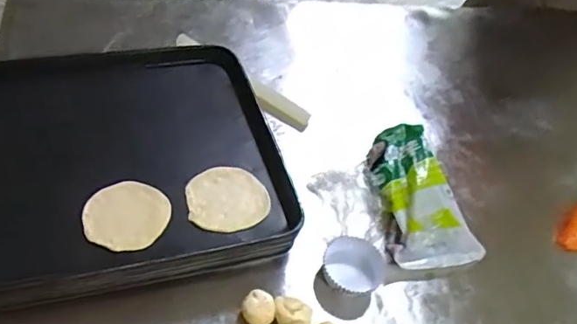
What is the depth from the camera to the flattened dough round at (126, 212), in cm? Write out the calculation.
Edge pixels: (81, 216), (171, 216)
Real size across the line of sight ≈ 12.3 cm
Size in pixels = 171 − 81 = 90 px
Focal length ≈ 510 px
Depth = focal length × real size / size in pixels = 510 × 12.3 / 90 = 69.7 cm
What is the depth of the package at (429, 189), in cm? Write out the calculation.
Edge pixels: (379, 133), (446, 268)
Real size across the line of sight ≈ 23.7 cm
Size in pixels = √((446 − 379)² + (268 − 133)²) = 151 px
Depth = focal length × real size / size in pixels = 510 × 23.7 / 151 = 80.0 cm
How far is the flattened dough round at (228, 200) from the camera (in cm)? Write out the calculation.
Edge pixels: (185, 199), (270, 199)
Real size across the line of sight ≈ 12.2 cm
Size in pixels = 270 − 185 = 85 px
Depth = focal length × real size / size in pixels = 510 × 12.2 / 85 = 73.2 cm
